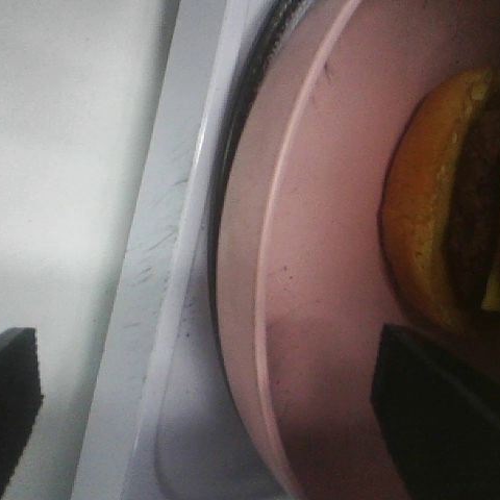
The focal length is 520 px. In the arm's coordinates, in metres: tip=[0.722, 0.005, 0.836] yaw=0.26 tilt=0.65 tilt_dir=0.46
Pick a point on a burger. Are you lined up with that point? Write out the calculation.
Burger: pixel (461, 208)
Spot straight below the gripper: (60, 270)
Gap right in the image: about 0.111 m
Gap up in the image: about 0.023 m
Image right, in the arm's axes = (cos(yaw), sin(yaw)) = (cos(0.26), sin(0.26)) = (0.966, 0.257)
Image up, in the arm's axes = (-sin(yaw), cos(yaw)) = (-0.257, 0.966)
Move = gap right * image right + gap up * image up = 0.111 * (0.966, 0.257) + 0.023 * (-0.257, 0.966) = (0.101, 0.051) m
Goal = tip + move = (0.722, 0.005) + (0.101, 0.051) = (0.823, 0.056) m
Length of the move = sqrt(0.101^2 + 0.051^2) = 0.113 m
Lined up (within 0.02 m)? 0.113 >= 0.02, so no
